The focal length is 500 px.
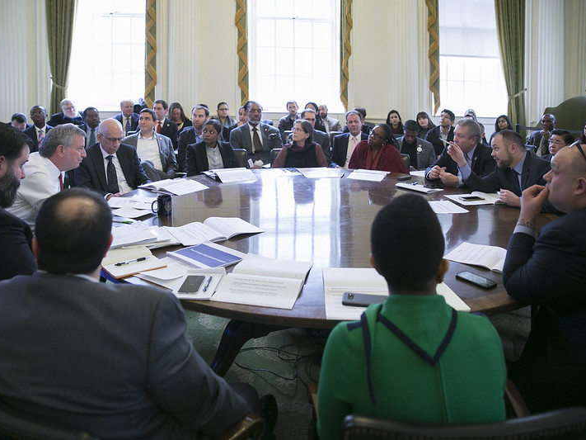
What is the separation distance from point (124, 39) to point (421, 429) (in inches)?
381

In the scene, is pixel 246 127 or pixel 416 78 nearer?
pixel 246 127

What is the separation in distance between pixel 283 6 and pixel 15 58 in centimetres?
481

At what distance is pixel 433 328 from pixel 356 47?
361 inches

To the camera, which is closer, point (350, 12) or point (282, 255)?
point (282, 255)

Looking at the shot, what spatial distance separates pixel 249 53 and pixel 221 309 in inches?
334

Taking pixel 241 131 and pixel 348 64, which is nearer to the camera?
pixel 241 131

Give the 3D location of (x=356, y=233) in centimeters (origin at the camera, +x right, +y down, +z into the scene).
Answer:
(31, 6, 242)

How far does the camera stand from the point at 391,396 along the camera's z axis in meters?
0.95

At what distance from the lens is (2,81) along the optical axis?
27.3ft

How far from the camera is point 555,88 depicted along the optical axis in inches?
400

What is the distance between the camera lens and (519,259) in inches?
66.8

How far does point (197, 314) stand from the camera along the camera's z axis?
3.15 metres

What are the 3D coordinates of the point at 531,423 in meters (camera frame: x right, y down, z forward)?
(0.36, 0.31, 0.76)

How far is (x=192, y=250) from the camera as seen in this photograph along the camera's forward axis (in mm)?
2055

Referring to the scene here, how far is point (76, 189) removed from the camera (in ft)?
3.88

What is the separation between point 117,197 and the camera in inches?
124

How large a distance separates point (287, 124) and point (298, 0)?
9.45ft

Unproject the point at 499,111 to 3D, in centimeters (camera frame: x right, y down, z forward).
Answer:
(420, -221, 1025)

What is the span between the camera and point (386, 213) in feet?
3.44

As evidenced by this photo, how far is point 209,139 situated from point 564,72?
8356 mm

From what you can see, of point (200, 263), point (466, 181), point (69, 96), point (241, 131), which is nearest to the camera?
point (200, 263)

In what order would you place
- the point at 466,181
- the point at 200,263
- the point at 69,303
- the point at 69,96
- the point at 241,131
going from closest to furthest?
the point at 69,303 < the point at 200,263 < the point at 466,181 < the point at 241,131 < the point at 69,96
